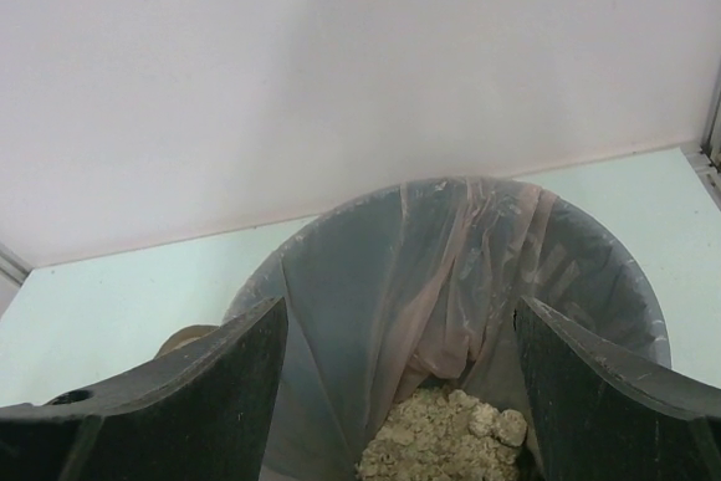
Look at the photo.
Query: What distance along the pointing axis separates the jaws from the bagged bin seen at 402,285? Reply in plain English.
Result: Counting only the direction the gripper points, the bagged bin seen at 402,285 is ahead of the jaw tips by 12.3 centimetres.
